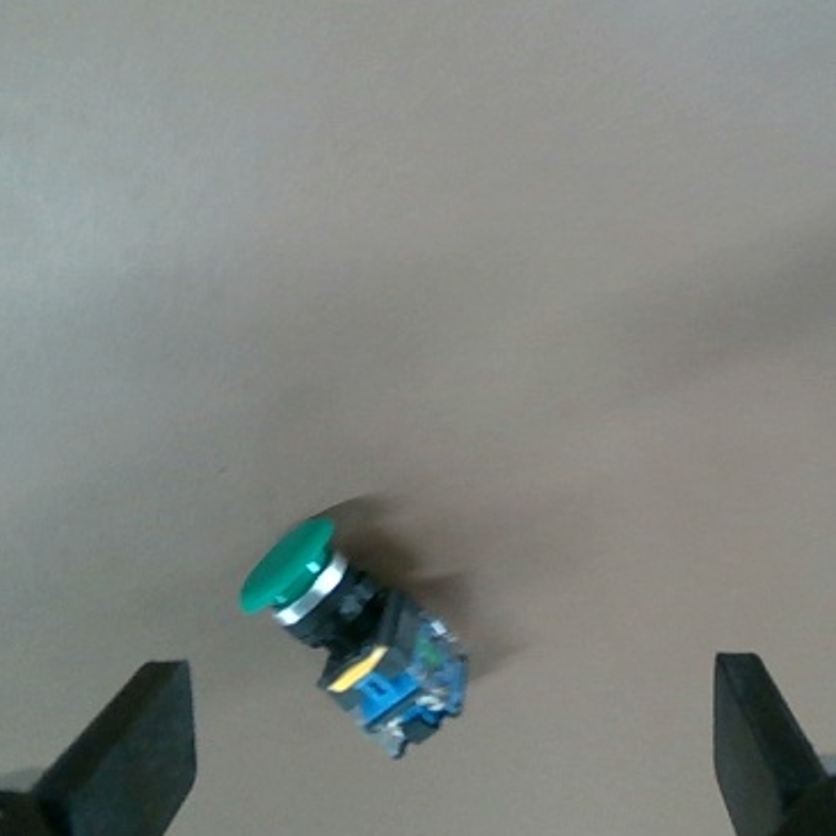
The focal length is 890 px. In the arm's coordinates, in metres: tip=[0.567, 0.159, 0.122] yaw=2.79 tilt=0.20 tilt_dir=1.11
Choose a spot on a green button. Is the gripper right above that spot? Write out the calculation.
Green button: pixel (282, 579)
Spot straight below the gripper: (490, 415)
Gap right in the picture ≈ -0.065 m
Gap up in the picture ≈ -0.042 m
Picture right, in the arm's axes = (cos(yaw), sin(yaw)) = (cos(2.79), sin(2.79)) = (-0.939, 0.344)
Picture up, in the arm's axes = (-sin(yaw), cos(yaw)) = (-0.344, -0.939)
Move = gap right × picture right + gap up × picture up = -0.065 × (-0.939, 0.344) + (-0.042) × (-0.344, -0.939) = (0.075, 0.017) m
Goal = tip + move = (0.567, 0.159) + (0.075, 0.017) = (0.642, 0.176) m
Length of the move = √(0.075² + 0.017²) = 0.077 m
Lined up (within 0.02 m)? 0.077 ≥ 0.02, so no
